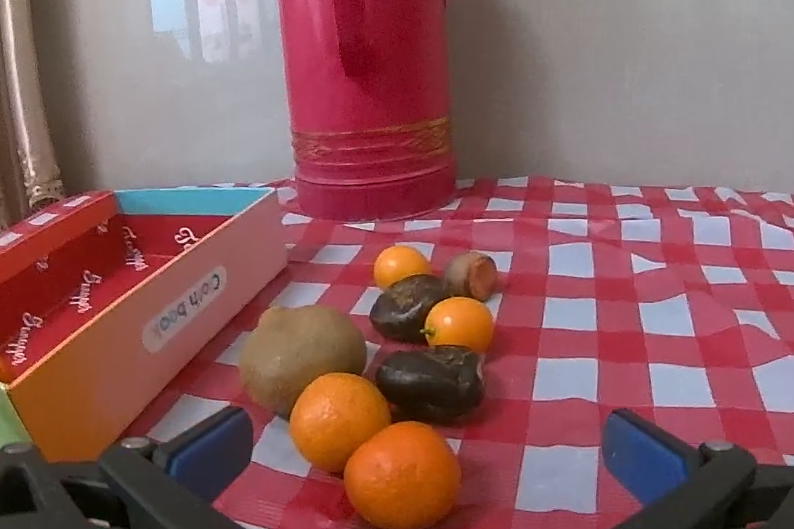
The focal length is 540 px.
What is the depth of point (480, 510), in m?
0.183
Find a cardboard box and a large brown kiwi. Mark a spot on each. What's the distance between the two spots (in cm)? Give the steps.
Cardboard box: at (46, 301), depth ~ 33.0 cm
Large brown kiwi: at (292, 347), depth ~ 21.7 cm
Difference across the image ~ 23.0 cm
Depth difference = 33.0 - 21.7 = 11.3 cm
Straight-line distance = sqrt(difference across the image**2 + depth difference**2) = sqrt(23.0**2 + 11.3**2) = 25.6 cm
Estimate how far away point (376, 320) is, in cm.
28.5
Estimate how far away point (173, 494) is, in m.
0.070
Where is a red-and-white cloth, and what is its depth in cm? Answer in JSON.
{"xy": [784, 328], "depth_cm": 26.6}
